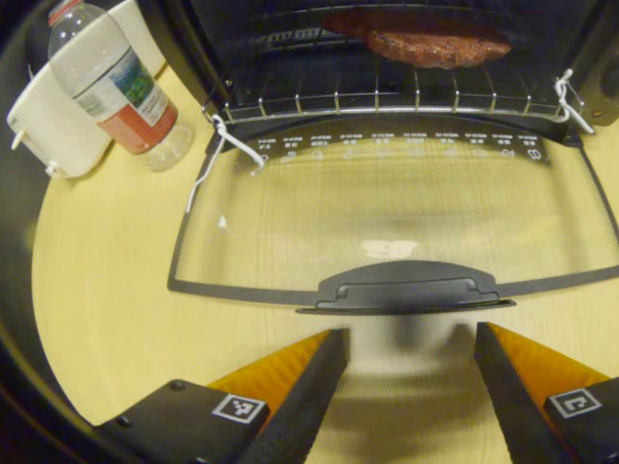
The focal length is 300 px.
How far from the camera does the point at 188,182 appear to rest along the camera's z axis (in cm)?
23.8

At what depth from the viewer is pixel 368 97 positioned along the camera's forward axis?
0.16m

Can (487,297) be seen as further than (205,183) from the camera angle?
No

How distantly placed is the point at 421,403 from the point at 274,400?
9.9 cm

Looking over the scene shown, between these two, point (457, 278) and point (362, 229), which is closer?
point (457, 278)

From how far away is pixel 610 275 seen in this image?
11.9 centimetres

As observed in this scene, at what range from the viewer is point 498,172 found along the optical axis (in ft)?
0.54

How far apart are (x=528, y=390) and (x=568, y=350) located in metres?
0.10

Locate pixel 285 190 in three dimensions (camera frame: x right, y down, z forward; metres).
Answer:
(-0.018, -0.032, 0.202)

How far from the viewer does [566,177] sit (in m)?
0.15

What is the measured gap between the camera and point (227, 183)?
21.9 cm

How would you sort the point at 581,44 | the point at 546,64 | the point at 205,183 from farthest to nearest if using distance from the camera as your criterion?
the point at 205,183 → the point at 546,64 → the point at 581,44

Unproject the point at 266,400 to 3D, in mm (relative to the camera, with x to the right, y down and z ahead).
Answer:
(-21, 68, 90)

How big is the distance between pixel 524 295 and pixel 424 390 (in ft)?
0.30

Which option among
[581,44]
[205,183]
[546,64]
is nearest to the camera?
[581,44]

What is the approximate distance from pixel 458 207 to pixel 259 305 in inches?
5.73

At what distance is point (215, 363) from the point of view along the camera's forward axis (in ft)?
0.59

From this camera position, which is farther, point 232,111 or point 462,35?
point 232,111

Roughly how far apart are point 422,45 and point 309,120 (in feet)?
0.30

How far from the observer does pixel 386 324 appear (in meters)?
0.16

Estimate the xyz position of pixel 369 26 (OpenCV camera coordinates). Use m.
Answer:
(0.026, -0.146, 0.141)

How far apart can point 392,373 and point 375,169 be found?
0.484ft

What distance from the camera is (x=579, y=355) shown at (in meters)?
0.11
